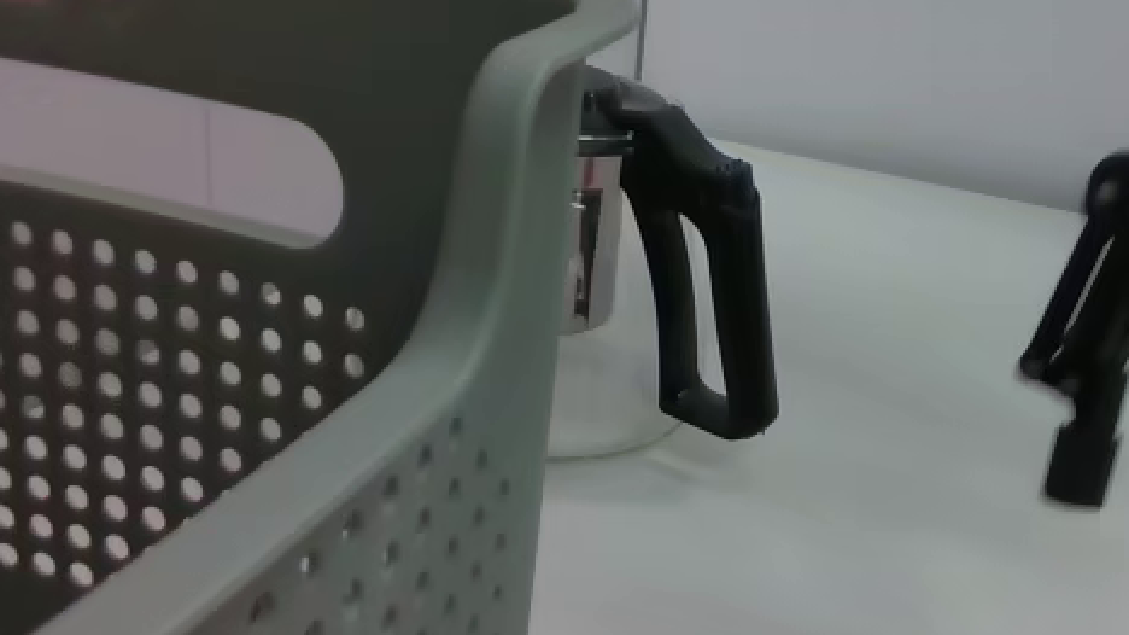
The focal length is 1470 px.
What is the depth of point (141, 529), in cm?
33.8
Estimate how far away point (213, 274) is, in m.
0.308
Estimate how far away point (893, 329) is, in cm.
63.1
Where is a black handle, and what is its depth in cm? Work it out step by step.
Location: (674, 179)
Edge pixels: (668, 104), (738, 437)
Size in pixels = √((738 − 668)² + (437 − 104)²) = 340 px
Physical size ≈ 10.8 cm
Distance = focal length × physical size / size in pixels = 1470 × 10.8 / 340 = 46.7 cm
